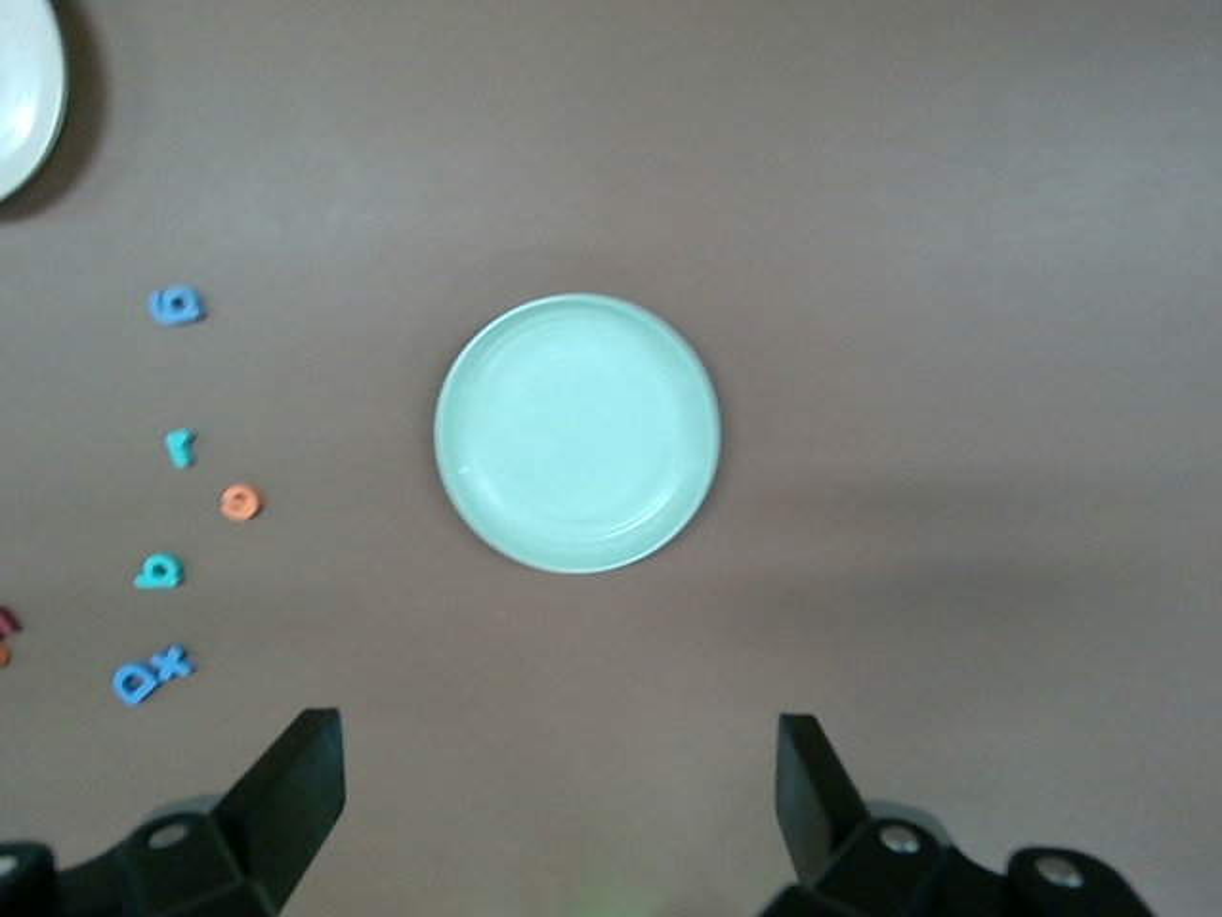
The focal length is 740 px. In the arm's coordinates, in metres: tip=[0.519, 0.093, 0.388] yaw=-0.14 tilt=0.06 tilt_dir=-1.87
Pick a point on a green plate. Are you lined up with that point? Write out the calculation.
Green plate: pixel (579, 425)
Where the gripper would land: (600, 452)
Gap right in the picture ≈ -0.015 m
Gap up in the picture ≈ 0.021 m
Picture right, in the arm's axes = (cos(yaw), sin(yaw)) = (cos(-0.14), sin(-0.14)) = (0.990, -0.140)
Picture up, in the arm's axes = (-sin(yaw), cos(yaw)) = (0.140, 0.990)
Move = gap right × picture right + gap up × picture up = -0.015 × (0.990, -0.140) + 0.021 × (0.140, 0.990) = (-0.012, 0.023) m
New position = tip + move = (0.519, 0.093) + (-0.012, 0.023) = (0.507, 0.116) m
Distance to move = √((-0.012)² + 0.023²) = 0.026 m
Lined up (within 0.02 m)? 0.026 ≥ 0.02, so no
